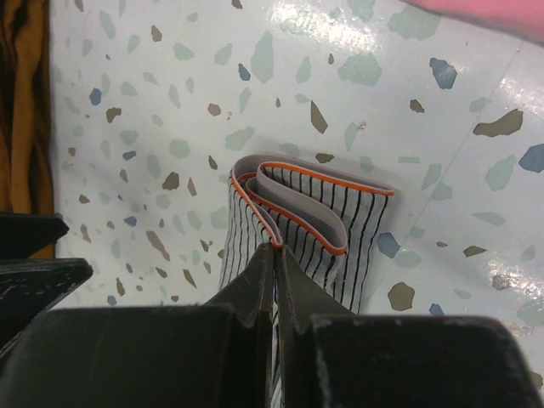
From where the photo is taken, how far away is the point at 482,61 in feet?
0.477

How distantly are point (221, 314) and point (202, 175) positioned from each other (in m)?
0.209

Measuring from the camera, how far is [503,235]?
0.527ft

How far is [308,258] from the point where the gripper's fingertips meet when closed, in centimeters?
3.7

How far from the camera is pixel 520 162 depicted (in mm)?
149

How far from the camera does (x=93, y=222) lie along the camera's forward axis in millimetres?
311

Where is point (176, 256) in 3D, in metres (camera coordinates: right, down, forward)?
(-0.083, 0.038, 0.271)

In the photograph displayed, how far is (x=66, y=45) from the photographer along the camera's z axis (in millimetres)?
262

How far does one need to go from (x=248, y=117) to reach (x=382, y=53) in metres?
0.084

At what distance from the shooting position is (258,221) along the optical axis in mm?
161

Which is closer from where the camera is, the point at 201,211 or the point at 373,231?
the point at 373,231

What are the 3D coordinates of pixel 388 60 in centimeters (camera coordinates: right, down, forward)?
(5.3, -7.3, 16.2)

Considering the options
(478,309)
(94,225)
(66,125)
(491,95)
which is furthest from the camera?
(94,225)

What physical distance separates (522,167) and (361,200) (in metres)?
0.074

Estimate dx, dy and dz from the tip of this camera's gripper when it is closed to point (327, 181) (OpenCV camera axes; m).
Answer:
(0.028, -0.033, 0.035)

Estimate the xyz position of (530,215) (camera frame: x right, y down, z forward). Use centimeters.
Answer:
(11.7, 0.3, 15.3)

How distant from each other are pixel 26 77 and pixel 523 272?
0.369 m

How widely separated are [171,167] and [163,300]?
0.407 ft

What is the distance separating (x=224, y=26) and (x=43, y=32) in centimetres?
17.2

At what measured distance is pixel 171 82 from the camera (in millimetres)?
225

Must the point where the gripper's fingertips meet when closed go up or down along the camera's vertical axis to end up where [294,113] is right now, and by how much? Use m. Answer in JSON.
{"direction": "up", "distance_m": 0.073}

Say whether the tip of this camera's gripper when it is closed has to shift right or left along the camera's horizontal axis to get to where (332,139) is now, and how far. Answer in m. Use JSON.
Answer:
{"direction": "right", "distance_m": 0.031}

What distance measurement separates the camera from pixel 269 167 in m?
0.194

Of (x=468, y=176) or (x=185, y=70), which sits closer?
(x=468, y=176)

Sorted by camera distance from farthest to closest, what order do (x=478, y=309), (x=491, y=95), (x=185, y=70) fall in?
(x=185, y=70)
(x=478, y=309)
(x=491, y=95)

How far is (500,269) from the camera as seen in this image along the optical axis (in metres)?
0.165
